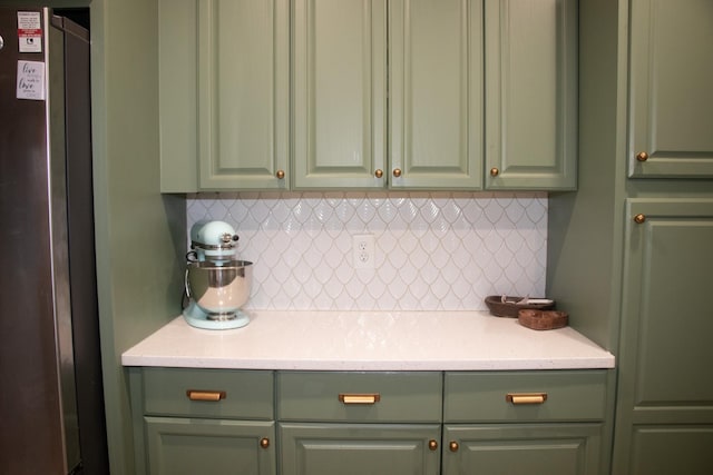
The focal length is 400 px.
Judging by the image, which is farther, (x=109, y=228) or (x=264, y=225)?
(x=264, y=225)

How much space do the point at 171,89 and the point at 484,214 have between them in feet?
4.50

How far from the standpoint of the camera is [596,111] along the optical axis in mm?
1349

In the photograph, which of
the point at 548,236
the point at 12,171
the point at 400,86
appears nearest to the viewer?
the point at 12,171

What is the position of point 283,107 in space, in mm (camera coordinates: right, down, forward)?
(-268, -478, 1454)

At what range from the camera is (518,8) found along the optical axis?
1436 millimetres

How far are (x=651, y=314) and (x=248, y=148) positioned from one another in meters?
1.47

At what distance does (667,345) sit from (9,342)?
191cm

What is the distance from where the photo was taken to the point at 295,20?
56.7 inches

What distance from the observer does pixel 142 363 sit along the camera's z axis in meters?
1.24

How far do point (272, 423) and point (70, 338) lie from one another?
628 mm

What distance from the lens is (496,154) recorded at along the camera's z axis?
1458 millimetres

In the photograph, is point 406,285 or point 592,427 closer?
point 592,427

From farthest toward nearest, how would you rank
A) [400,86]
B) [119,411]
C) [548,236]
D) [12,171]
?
1. [548,236]
2. [400,86]
3. [119,411]
4. [12,171]

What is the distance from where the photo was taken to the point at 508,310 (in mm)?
1673

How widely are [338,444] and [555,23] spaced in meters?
1.65

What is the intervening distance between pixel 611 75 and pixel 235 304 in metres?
1.51

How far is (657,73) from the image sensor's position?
1.23m

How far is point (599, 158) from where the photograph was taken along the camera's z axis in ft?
4.39

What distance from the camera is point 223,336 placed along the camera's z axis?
144 cm

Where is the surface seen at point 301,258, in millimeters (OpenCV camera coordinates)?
(-250, 96, 1796)

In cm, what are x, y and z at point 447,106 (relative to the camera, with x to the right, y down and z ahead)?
(33, -48, 145)

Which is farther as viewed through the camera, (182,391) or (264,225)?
(264,225)
